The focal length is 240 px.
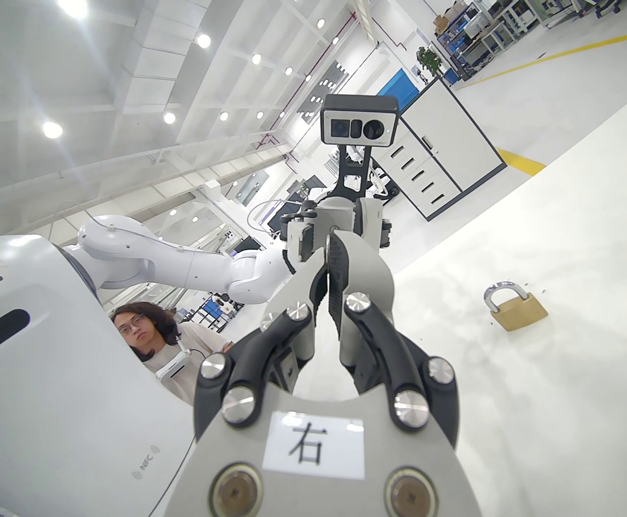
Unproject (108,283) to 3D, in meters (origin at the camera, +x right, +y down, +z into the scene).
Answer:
(-0.429, 0.081, 0.454)

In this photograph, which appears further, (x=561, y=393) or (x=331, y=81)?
(x=331, y=81)

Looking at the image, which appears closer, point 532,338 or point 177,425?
point 532,338

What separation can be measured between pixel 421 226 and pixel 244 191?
468.4cm

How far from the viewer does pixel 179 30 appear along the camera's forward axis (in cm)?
278.5

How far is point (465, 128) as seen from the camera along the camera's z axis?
5.186 feet

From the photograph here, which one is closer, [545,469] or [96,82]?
[545,469]

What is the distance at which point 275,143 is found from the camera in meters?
5.92

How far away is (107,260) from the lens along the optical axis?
0.43 metres

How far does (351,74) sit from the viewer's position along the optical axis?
5.30 m

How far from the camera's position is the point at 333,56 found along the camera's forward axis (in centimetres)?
531.4

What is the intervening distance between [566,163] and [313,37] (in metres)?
6.22

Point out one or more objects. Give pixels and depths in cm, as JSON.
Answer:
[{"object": "lock", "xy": [518, 312], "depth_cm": 23.3}]

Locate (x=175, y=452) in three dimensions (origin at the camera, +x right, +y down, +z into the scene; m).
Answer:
(-0.194, 0.282, 0.291)

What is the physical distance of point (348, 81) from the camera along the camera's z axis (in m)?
5.36

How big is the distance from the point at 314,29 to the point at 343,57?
94.5 centimetres

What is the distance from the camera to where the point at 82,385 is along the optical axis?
0.860ft

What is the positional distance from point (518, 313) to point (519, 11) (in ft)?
20.93
